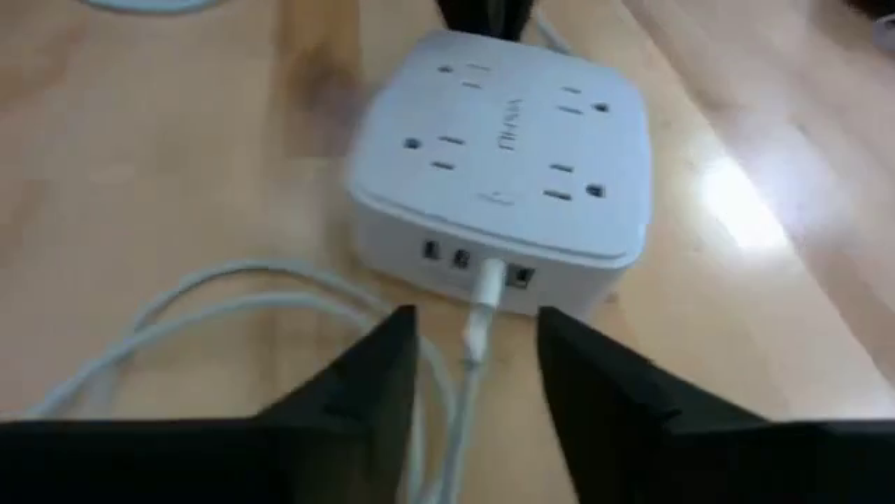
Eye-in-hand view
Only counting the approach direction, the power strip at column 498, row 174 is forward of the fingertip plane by 5 centimetres.
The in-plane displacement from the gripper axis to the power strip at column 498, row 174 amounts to 1 centimetre to the right and 3 centimetres up.
